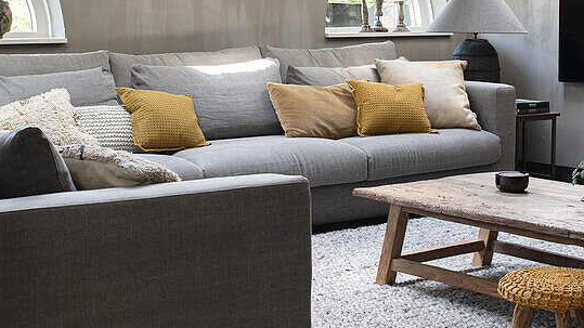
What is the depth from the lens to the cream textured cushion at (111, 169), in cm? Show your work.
Opposite edges: (71, 176), (179, 176)
Physical size parallel to the image plane ≈ 25.2 cm
Size in pixels = 179 - 71 = 108 px
Focal length ≈ 960 px
Depth = focal length × physical size / size in pixels = 960 × 25.2 / 108 = 224.0 cm
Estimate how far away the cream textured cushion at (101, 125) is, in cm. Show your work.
Opposite edges: (78, 122), (131, 123)
Physical size parallel to the image plane ≈ 24.8 cm
Size in pixels = √((131 - 78)² + (123 - 122)²) = 53 px
Depth = focal length × physical size / size in pixels = 960 × 24.8 / 53 = 449.2 cm
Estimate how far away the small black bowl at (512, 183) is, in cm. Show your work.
Opposite edges: (495, 182), (529, 182)
Physical size parallel to the image plane ≈ 12.8 cm
Size in pixels = 529 - 495 = 34 px
Depth = focal length × physical size / size in pixels = 960 × 12.8 / 34 = 361.4 cm
